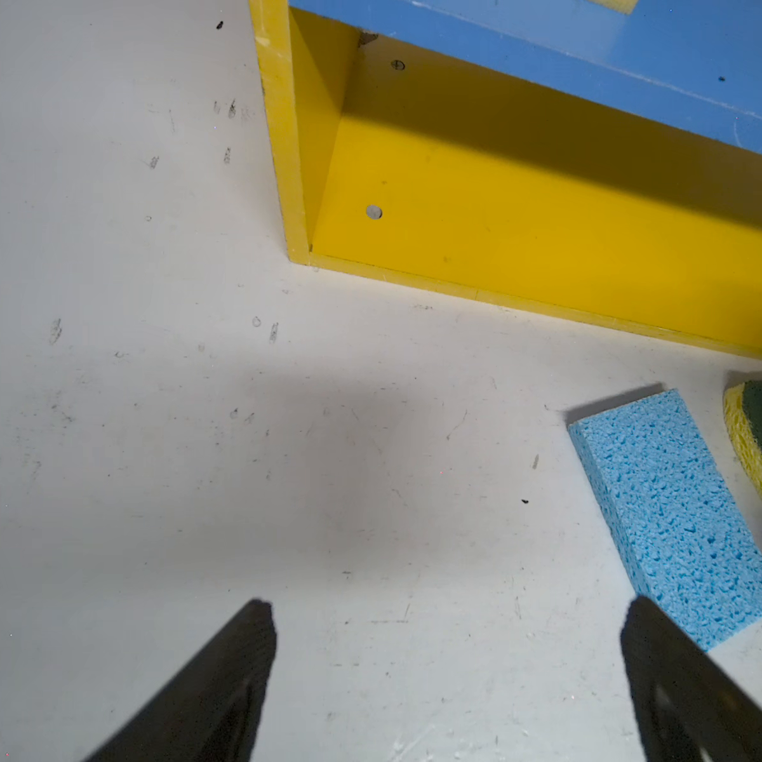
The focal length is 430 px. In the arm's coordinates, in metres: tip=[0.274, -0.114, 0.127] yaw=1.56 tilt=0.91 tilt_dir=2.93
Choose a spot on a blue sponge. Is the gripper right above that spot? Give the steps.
Blue sponge: at (696, 564)
Where the gripper would land: (383, 594)
Error right in the image ≈ 0.162 m
Error up in the image ≈ 0.012 m
Image right, in the arm's axes = (cos(yaw), sin(yaw)) = (cos(1.56), sin(1.56)) = (0.011, 1.000)
Image up, in the arm's axes = (-sin(yaw), cos(yaw)) = (-1.000, 0.011)
Move = error right * image right + error up * image up = 0.162 * (0.011, 1.000) + 0.012 * (-1.000, 0.011) = (-0.010, 0.162) m
New position = tip + move = (0.274, -0.114) + (-0.010, 0.162) = (0.264, 0.048) m
Length of the move = sqrt((-0.010)^2 + 0.162^2) = 0.162 m
Lined up (within 0.02 m)? 0.162 >= 0.02, so no
